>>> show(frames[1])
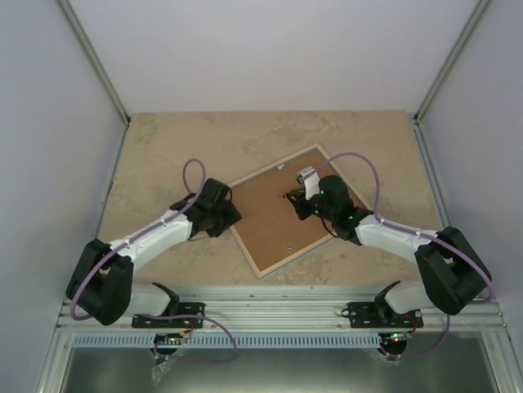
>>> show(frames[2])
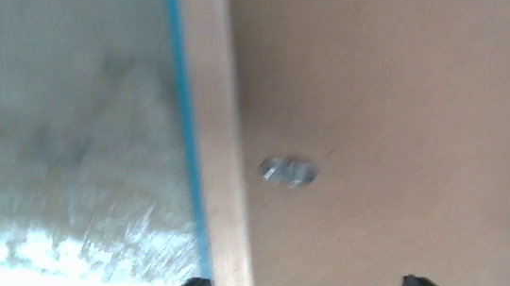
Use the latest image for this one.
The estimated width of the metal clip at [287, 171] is 0.012 metres.
